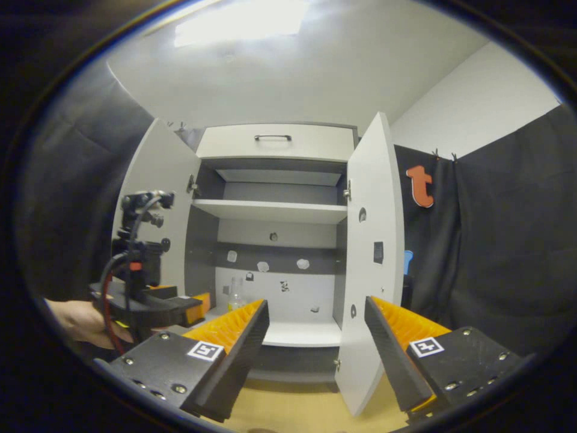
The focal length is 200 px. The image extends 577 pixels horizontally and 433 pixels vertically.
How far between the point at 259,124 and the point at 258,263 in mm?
595

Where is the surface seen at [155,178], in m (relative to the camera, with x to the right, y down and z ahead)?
(-0.287, -0.091, 0.334)

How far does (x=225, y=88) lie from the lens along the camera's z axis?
1.545 m

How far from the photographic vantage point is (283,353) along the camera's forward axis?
2.070ft

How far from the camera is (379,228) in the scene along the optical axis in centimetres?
29.9

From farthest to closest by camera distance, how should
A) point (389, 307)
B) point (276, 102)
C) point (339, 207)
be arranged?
point (276, 102) → point (339, 207) → point (389, 307)

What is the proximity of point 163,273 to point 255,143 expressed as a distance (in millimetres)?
483

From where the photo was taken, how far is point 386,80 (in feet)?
4.217

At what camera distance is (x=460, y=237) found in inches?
31.98

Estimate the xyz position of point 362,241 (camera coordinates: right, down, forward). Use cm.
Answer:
(15.5, 6.0, 38.0)

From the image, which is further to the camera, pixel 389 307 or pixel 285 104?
pixel 285 104

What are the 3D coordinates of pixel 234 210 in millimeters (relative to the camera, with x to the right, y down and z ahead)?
(-172, -23, 598)

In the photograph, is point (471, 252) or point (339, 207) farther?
point (471, 252)

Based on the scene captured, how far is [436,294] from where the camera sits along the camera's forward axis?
0.758 meters

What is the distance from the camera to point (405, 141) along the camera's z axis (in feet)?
5.409

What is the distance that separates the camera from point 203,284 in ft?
1.996

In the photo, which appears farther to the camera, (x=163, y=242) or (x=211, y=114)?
(x=211, y=114)

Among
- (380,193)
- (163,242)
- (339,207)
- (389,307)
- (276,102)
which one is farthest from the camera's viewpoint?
(276,102)

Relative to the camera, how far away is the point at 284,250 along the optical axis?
2.533 ft

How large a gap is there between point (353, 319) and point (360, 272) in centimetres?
13.9

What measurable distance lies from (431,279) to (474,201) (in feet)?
1.957

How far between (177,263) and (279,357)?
632 millimetres

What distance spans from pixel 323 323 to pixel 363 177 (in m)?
0.646
